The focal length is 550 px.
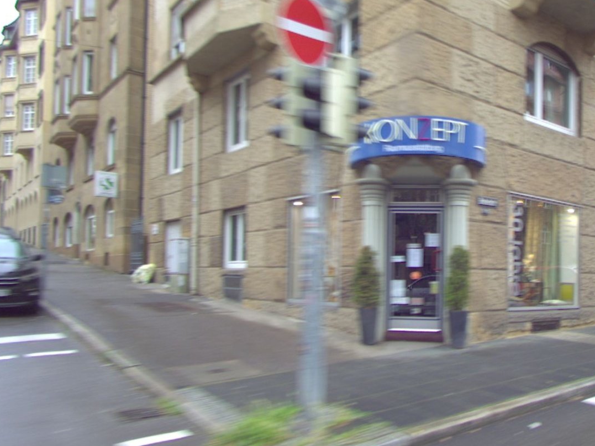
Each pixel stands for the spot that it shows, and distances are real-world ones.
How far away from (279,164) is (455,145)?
4.54 metres

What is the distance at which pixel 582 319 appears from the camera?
10.5 metres

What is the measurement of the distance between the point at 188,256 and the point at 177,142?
13.5 feet

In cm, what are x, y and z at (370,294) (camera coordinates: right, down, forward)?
(113, 106, 831)

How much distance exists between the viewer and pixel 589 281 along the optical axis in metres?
10.7

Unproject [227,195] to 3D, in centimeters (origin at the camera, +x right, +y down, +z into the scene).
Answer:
(-166, -63, 1385)

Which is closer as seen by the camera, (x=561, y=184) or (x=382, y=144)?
(x=382, y=144)

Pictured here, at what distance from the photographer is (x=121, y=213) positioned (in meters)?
21.7

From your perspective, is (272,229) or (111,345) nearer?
(111,345)

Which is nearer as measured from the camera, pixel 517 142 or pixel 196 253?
pixel 517 142

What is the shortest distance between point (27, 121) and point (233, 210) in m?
32.3

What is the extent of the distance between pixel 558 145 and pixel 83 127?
21.5m

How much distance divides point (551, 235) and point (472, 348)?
13.9 ft

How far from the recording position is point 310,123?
5.00 m

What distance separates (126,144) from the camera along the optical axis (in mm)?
21736

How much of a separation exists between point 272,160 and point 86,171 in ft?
58.3

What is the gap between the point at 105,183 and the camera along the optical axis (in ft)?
72.0

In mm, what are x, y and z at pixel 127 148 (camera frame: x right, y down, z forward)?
(-6158, -2603, 21693)

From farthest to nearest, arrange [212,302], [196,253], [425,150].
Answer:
[196,253] > [212,302] > [425,150]

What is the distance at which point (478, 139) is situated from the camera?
8.37 m

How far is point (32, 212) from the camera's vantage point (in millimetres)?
39089

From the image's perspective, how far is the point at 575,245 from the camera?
10.7m

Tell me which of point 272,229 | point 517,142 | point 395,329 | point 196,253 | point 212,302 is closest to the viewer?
point 395,329
